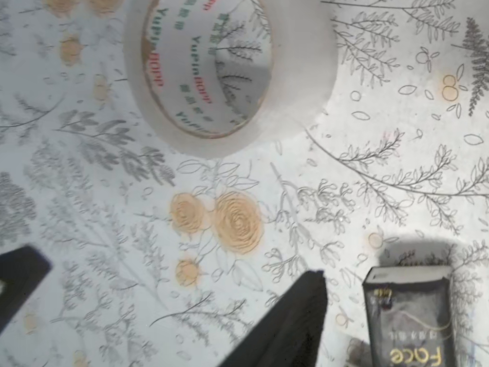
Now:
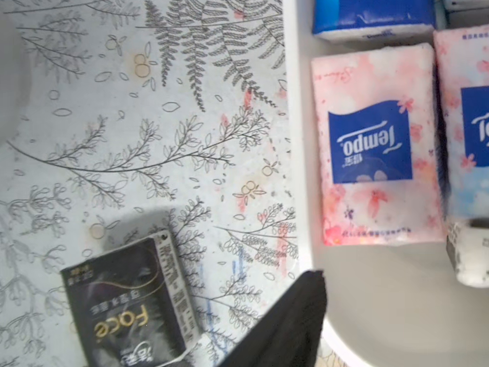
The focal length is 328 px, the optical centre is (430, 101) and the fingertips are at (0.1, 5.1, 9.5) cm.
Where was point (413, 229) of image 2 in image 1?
out of view
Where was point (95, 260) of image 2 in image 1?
[395, 285]
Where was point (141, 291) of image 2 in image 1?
[438, 333]
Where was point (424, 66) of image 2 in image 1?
out of view
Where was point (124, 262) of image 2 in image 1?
[426, 300]
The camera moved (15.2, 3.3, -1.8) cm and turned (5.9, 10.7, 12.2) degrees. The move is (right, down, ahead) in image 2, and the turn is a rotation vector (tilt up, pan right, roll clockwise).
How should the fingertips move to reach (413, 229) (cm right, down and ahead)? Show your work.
In image 1: out of view, so can't triangulate
Depth ≈ 12.8 cm
Right of the camera ≈ -0.7 cm
Down from the camera ≈ 4.7 cm
Offset = (right, down, depth) - fingertips = (-0.7, 4.7, 12.8) - (0.1, 5.1, 9.5) = (-0.8, -0.4, 3.3) cm
Between the fingers? no
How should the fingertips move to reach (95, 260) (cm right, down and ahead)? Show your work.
In image 1: (395, 285)
Lens distortion: small
With the camera's turn undone = (395, 285) rotated by (-5.9, -10.7, -12.2) degrees = (375, 349)
Shift in x = 375 - 95 = 280 px
Pixels from centre = 375 - 430 = -55 px
Depth = (focal length × move right - pixels from centre × move ahead) / shift = (328 × 15.2 - (-55) × (-1.8)) / 280 = (4985.6 - 99) / 280 = 4886.6 / 280 = 17.5 cm
Right of the camera ≈ -18.0 cm
Down from the camera ≈ 7.9 cm
Offset = (right, down, depth) - fingertips = (-18.0, 7.9, 17.5) - (0.1, 5.1, 9.5) = (-18.1, 2.8, 8.0) cm
Between the fingers? no
